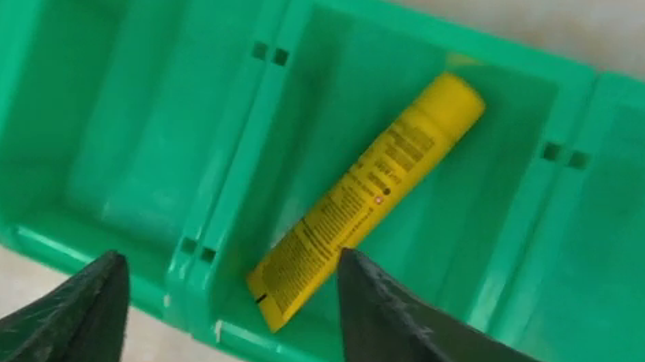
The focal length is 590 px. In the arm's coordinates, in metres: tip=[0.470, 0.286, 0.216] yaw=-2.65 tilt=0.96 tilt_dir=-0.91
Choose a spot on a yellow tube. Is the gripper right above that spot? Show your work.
Yellow tube: at (416, 141)
Spot straight below the gripper: (308, 242)
Error right in the picture ≈ 0.052 m
Error up in the picture ≈ 0.048 m
Picture right, in the arm's axes = (cos(yaw), sin(yaw)) = (cos(-2.65), sin(-2.65)) = (-0.882, -0.472)
Picture up, in the arm's axes = (-sin(yaw), cos(yaw)) = (0.472, -0.882)
Move = error right × picture right + error up × picture up = 0.052 × (-0.882, -0.472) + 0.048 × (0.472, -0.882) = (-0.023, -0.067) m
Target = tip + move = (0.470, 0.286) + (-0.023, -0.067) = (0.447, 0.219) m
Length of the move = √((-0.023)² + (-0.067)²) = 0.071 m
Lined up (within 0.02 m)? 0.071 ≥ 0.02, so no
